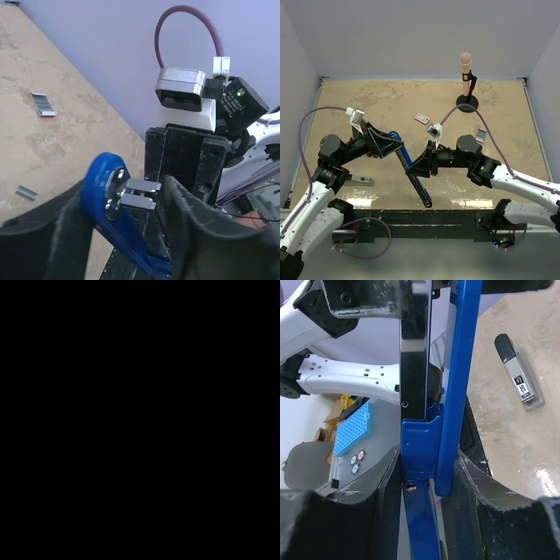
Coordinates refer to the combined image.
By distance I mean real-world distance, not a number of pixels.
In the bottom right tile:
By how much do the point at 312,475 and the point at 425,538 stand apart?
127.4 centimetres

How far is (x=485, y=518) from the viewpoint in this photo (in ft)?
0.175

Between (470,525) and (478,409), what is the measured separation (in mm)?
406

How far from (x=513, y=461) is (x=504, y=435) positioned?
5.2 cm

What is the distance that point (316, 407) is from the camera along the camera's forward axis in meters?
2.655

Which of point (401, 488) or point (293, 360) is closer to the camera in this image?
point (401, 488)

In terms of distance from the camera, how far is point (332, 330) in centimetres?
29.0

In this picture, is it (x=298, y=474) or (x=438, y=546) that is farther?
(x=298, y=474)

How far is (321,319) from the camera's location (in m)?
0.276

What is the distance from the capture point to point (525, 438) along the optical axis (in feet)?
1.193

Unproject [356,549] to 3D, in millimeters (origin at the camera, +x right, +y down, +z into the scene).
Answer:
(-17, 36, 63)

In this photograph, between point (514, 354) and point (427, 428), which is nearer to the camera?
point (427, 428)

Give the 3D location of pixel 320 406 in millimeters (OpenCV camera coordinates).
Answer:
(-1153, -152, 2707)

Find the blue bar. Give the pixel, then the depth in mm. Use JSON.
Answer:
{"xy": [463, 367], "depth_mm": 98}

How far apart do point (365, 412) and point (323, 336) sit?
0.477 metres

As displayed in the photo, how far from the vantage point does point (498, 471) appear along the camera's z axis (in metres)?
0.374

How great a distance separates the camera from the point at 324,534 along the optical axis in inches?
1.85

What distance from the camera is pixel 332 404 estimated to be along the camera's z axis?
112.13 inches
